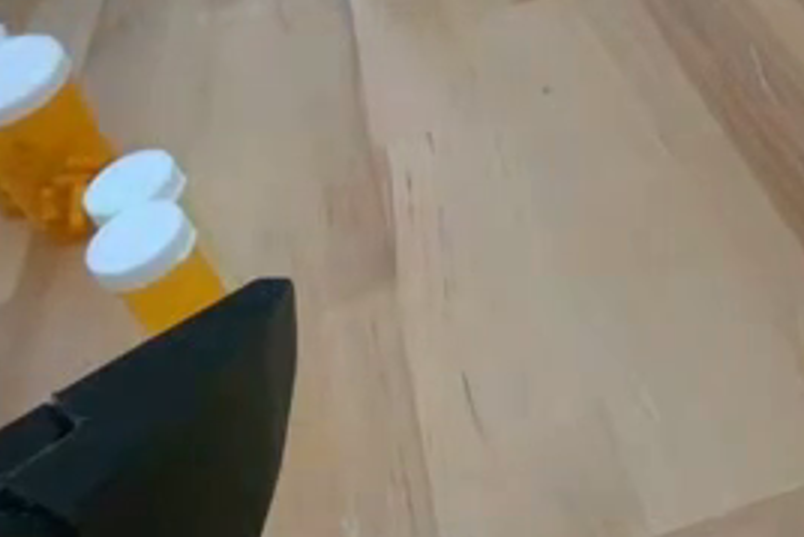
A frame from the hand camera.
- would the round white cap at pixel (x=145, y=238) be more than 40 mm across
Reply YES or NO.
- NO
